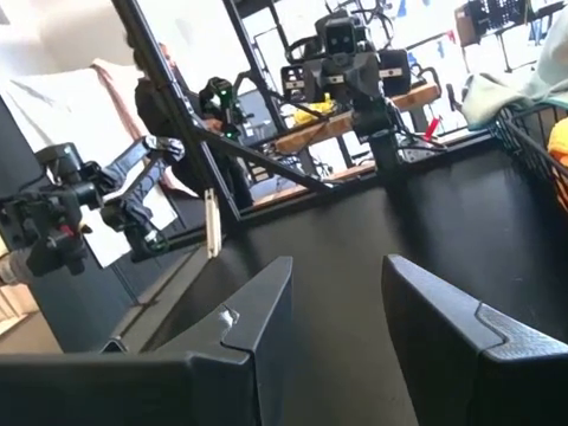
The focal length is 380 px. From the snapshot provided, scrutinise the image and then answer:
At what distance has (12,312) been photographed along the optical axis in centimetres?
270.2

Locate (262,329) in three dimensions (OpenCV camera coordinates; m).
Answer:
(-0.004, 0.019, 0.065)

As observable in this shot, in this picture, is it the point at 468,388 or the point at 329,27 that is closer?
the point at 468,388

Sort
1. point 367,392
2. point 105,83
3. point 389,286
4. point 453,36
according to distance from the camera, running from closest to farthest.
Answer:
point 389,286, point 367,392, point 105,83, point 453,36

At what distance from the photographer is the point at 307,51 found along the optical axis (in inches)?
22.52

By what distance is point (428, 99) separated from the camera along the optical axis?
1797mm

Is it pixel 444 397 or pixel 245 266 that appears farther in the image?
pixel 245 266

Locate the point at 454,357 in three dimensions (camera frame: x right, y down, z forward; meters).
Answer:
(0.030, 0.025, 0.065)

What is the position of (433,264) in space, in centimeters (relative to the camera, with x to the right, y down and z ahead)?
(16.9, 5.8, 42.4)

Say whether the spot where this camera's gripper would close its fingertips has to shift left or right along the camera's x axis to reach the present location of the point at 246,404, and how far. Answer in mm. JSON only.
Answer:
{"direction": "left", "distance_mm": 24}

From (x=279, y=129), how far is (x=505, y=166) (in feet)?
5.442

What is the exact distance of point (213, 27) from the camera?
10.731 ft

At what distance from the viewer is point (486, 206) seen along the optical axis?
1.606 ft

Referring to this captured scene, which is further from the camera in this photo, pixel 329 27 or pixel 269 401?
pixel 329 27

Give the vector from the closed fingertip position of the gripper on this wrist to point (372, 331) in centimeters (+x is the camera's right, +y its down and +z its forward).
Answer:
(6.8, 9.7, 26.2)

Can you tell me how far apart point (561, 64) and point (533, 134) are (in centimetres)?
7.6

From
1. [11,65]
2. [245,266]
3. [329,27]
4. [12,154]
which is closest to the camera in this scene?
[329,27]

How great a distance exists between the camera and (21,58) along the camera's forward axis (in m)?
2.826

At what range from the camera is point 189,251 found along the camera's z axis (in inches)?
35.09

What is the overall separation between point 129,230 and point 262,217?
0.330 metres

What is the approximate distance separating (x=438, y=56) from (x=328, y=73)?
3.589 m

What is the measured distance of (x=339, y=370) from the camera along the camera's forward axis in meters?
0.344

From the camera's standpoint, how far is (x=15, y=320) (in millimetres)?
2659

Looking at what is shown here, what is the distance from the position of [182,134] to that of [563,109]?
2.132 ft

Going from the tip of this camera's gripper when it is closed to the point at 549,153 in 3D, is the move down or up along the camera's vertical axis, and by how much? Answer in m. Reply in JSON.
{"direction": "up", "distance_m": 0.064}

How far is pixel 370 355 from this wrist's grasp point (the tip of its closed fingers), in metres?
0.266

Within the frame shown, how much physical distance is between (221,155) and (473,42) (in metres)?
3.559
